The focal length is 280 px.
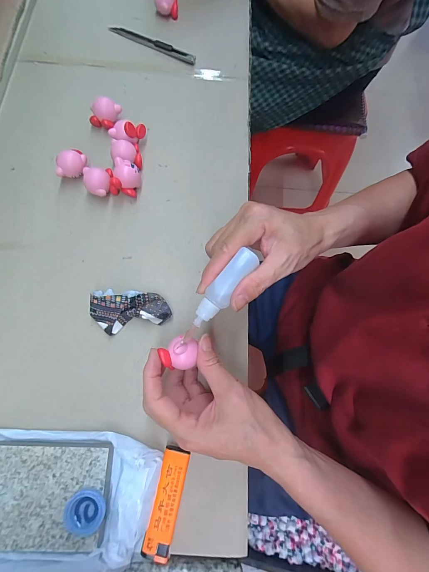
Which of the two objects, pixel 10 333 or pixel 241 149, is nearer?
pixel 10 333

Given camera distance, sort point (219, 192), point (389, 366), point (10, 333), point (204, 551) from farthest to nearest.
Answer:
point (219, 192)
point (10, 333)
point (204, 551)
point (389, 366)

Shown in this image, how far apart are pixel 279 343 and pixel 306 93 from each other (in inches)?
20.02

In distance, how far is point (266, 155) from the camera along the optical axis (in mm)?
766

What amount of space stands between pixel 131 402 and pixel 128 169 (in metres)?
0.246

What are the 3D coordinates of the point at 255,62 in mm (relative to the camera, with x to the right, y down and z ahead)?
(77, -427, 542)

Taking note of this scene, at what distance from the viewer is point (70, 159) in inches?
12.68

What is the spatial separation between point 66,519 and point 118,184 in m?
0.314

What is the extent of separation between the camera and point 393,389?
21.2 centimetres

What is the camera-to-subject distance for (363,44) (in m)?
0.508

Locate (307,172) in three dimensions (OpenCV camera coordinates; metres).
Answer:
(0.390, -0.477, 1.193)

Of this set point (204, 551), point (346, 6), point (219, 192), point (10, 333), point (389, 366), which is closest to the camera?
point (389, 366)

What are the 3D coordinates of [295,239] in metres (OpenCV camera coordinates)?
(0.067, -0.039, 0.236)

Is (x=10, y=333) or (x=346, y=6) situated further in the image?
(x=346, y=6)

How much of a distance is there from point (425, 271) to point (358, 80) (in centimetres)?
54.3

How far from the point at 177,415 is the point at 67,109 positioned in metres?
0.401

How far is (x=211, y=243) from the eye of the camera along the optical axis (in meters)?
0.263

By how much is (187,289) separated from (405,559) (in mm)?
291

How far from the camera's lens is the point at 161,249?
0.323 metres

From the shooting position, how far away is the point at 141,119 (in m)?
0.377

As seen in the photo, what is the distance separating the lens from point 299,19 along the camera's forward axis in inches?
18.55

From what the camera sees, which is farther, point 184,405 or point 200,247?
point 200,247

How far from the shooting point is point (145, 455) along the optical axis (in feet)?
0.803
